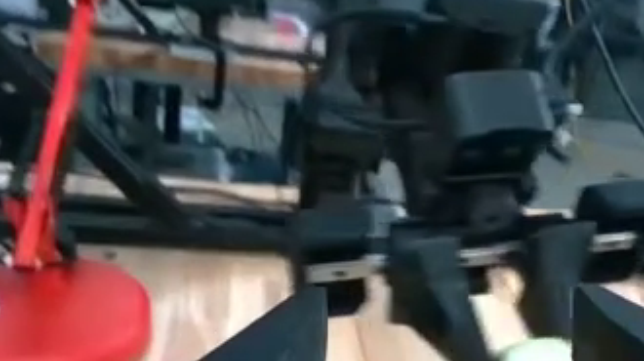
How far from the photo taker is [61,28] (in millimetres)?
1625

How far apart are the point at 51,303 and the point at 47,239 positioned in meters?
0.042

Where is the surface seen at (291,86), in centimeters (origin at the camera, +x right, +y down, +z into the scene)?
(-6.5, -21.8, 152.7)

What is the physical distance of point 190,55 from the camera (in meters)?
1.512

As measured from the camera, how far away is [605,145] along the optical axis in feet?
14.469

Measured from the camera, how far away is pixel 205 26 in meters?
1.668

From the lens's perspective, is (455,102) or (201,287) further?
(201,287)

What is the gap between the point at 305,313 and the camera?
0.094 m

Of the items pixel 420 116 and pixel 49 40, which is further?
pixel 49 40

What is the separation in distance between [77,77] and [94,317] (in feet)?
0.573

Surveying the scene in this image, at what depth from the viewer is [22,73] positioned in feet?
1.706

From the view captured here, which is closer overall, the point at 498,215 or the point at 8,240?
the point at 498,215

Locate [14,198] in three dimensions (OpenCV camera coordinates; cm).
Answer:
(-19.3, 1.2, 43.1)

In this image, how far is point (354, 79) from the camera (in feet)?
1.327

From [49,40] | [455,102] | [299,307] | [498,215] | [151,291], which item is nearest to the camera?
[299,307]

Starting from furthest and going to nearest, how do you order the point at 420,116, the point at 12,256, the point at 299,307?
the point at 12,256 → the point at 420,116 → the point at 299,307

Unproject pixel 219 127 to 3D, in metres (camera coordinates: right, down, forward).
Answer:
(-0.467, -0.244, 3.087)

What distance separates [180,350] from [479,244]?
0.246 metres

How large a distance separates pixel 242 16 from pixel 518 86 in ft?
5.766

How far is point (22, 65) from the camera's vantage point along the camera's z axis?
1.710ft

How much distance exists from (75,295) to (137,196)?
0.467 feet

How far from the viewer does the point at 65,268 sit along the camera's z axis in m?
0.470

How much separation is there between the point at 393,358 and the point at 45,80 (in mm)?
341
